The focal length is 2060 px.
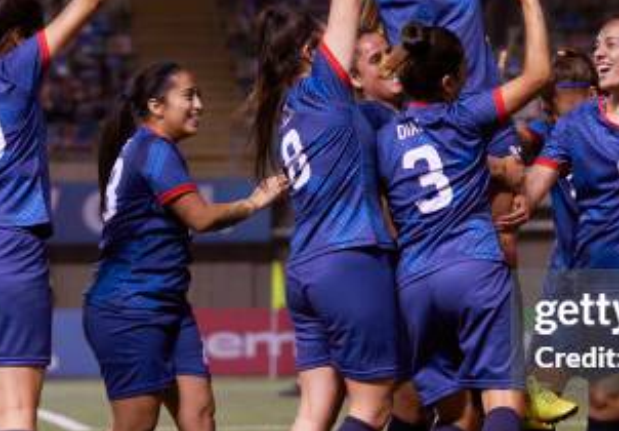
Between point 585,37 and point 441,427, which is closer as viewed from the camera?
point 441,427

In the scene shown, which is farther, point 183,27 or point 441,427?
point 183,27

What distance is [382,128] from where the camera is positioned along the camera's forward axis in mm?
7293

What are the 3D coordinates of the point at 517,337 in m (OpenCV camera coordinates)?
(0.72, 0.42, 7.07)

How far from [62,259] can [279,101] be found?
19.1 meters

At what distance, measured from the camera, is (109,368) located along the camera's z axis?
25.1 feet

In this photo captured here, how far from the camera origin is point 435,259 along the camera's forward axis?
701 cm

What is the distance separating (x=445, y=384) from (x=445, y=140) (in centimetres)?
84

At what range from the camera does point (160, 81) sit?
7.79m

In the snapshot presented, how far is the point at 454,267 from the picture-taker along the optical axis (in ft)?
22.8

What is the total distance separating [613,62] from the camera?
7.51m

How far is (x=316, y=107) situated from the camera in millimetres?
7263

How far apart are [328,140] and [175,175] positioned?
2.17 ft

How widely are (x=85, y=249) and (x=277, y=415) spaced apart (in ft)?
33.6

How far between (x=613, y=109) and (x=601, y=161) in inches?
8.9

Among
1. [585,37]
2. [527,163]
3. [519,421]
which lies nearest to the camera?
[519,421]

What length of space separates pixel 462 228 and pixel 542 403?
0.98 metres

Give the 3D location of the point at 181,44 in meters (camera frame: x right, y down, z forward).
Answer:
(-1.84, -2.45, 29.62)

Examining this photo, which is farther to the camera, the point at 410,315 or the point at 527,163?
the point at 527,163

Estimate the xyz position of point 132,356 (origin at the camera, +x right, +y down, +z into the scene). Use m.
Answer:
(-0.65, 0.51, 7.59)

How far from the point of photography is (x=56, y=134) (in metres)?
26.7

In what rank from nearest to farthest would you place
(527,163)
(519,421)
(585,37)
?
1. (519,421)
2. (527,163)
3. (585,37)

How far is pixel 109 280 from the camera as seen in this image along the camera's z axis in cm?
768
